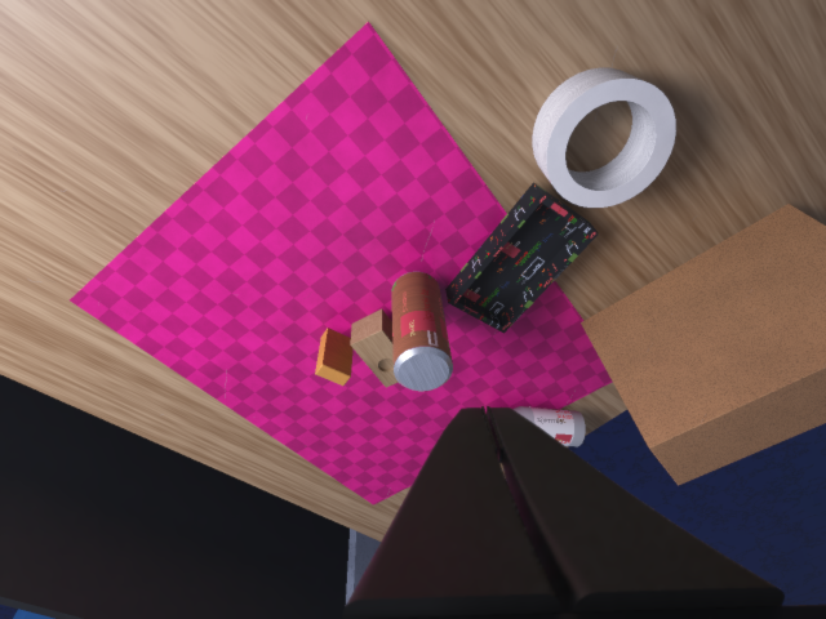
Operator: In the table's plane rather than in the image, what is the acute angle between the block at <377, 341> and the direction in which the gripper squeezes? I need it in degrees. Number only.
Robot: 59
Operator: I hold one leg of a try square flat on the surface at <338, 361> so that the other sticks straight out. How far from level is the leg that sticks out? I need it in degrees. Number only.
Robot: 0
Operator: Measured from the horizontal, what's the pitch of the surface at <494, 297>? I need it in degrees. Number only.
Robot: 0
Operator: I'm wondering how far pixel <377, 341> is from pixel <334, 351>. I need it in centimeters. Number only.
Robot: 5.0
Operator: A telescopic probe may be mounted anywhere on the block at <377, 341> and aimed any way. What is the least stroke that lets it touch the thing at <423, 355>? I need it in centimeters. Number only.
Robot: 1.8
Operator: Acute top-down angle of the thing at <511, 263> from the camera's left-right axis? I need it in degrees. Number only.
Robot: 56
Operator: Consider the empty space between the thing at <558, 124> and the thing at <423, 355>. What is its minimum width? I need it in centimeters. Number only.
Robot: 15.3
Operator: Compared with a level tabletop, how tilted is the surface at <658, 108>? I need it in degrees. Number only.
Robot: 0
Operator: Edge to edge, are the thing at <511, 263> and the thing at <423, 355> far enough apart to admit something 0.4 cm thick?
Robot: yep
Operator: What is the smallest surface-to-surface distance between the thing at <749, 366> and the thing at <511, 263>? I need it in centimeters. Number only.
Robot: 8.6
